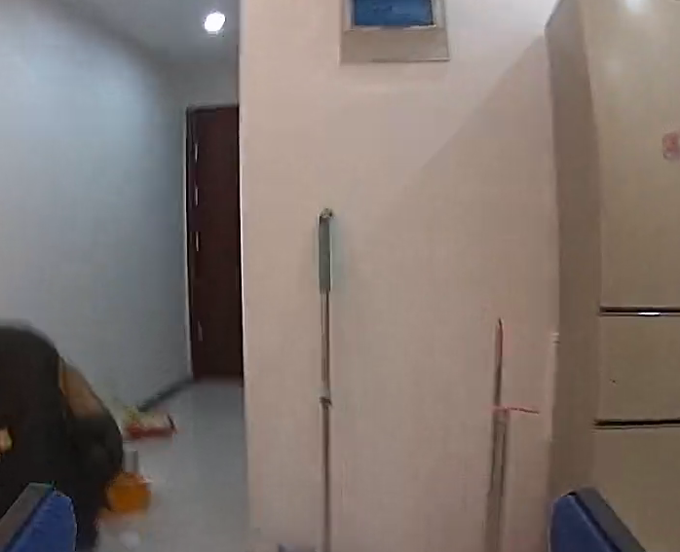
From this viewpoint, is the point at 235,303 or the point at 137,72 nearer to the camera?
the point at 137,72

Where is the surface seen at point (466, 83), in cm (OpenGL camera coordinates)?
(37.3, 57.0, -167.7)

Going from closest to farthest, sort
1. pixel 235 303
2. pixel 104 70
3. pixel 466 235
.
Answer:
pixel 466 235 → pixel 104 70 → pixel 235 303

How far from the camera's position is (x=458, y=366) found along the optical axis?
1705mm

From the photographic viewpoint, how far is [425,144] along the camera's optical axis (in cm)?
170.2

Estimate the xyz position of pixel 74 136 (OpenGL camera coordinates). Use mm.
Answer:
(-1430, 780, -2979)

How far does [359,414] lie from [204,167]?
3.245 metres

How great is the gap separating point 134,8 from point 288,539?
2882 millimetres

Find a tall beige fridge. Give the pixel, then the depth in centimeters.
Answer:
(670,246), 115.0 centimeters

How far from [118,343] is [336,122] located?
7.699 feet

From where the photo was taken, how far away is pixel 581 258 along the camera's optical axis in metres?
1.371

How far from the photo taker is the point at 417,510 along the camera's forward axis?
173.2 centimetres

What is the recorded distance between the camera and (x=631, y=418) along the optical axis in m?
1.183

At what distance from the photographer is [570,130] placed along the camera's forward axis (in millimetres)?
1414

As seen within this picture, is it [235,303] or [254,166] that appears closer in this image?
[254,166]

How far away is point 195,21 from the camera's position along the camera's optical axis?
11.029ft

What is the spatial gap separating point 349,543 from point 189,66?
3765 millimetres

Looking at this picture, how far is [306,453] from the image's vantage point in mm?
1774
